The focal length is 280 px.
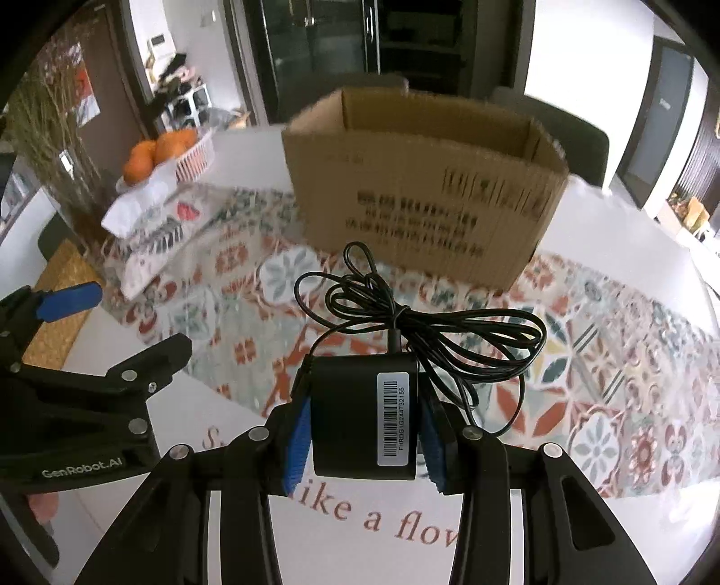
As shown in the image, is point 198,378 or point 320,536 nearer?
point 320,536

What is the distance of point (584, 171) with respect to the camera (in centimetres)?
49.2

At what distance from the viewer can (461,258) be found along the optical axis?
252 millimetres

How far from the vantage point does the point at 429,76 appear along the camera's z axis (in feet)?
3.899

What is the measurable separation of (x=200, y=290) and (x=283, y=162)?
0.300 m

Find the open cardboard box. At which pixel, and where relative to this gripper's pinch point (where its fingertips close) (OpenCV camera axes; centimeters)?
[423,189], offset (4.5, -13.1, 7.1)

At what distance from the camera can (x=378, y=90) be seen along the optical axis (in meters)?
0.248

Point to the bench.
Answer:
[630,234]

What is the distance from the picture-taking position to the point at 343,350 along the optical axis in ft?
0.826

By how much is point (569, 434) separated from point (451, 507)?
0.131 metres

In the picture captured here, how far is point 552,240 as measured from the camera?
1.040ft

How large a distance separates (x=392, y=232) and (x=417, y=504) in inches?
9.42

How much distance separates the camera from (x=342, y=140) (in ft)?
0.600

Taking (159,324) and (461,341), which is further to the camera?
(159,324)

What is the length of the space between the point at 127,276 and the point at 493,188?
16.63 inches

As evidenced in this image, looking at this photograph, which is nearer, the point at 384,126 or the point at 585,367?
the point at 585,367

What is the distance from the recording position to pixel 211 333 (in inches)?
10.54

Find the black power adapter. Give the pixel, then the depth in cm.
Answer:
[355,413], 10.0 cm

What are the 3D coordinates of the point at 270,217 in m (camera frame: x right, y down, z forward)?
(-0.133, -0.131, 0.362)

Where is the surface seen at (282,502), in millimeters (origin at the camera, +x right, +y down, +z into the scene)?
(-67, 158, 181)
